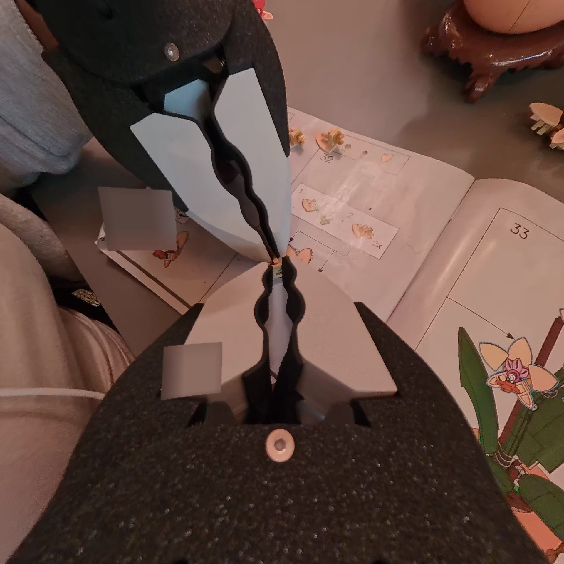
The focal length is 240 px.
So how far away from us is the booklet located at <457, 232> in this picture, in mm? around 140 mm
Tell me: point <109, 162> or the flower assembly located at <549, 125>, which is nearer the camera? the flower assembly located at <549, 125>
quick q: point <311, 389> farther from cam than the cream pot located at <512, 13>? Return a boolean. false
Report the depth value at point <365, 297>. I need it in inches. around 5.4 in
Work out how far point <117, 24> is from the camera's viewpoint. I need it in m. around 0.090 m
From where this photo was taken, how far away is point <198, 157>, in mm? around 113 mm
